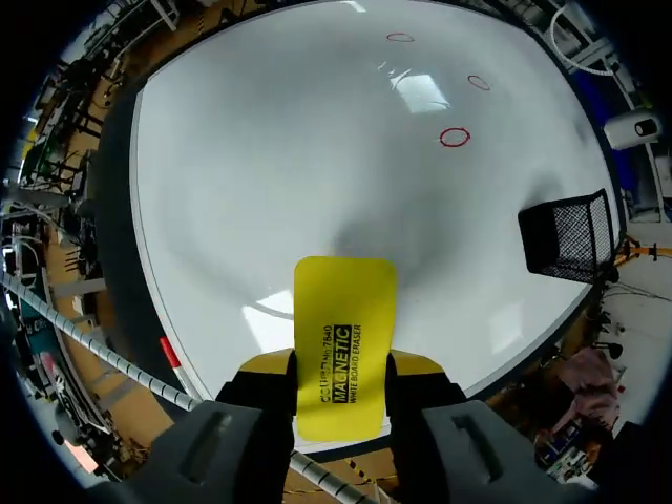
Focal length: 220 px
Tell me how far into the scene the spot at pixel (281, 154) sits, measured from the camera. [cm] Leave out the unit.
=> 17.3
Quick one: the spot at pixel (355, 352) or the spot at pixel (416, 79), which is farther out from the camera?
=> spot at pixel (416, 79)
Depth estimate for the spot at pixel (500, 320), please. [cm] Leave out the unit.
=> 18.5
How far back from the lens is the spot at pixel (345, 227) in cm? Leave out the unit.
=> 17.7
